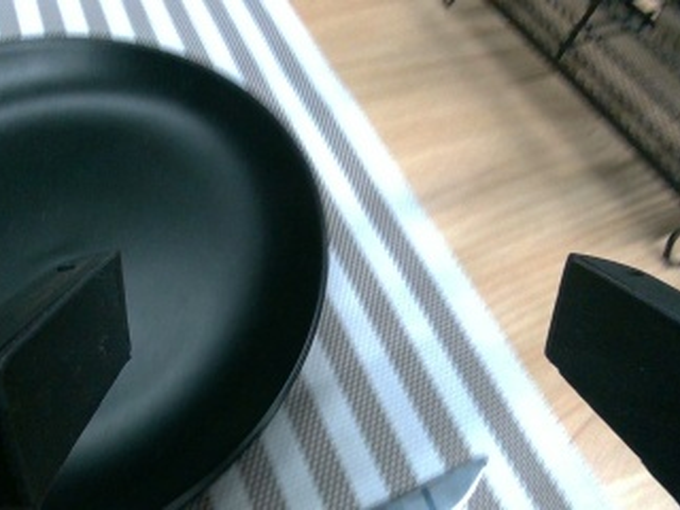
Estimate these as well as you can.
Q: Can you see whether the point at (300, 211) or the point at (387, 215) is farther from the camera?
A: The point at (387, 215)
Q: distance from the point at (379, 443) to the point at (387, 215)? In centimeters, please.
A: 9.8 cm
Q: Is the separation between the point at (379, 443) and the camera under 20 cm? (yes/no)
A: Yes
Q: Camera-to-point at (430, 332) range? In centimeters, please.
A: 19.2 cm
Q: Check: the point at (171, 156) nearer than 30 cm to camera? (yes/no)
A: Yes
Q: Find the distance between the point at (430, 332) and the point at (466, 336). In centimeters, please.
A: 1.5 cm
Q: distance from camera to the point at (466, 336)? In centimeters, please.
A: 19.3 cm
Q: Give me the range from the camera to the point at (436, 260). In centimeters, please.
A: 20.9 cm
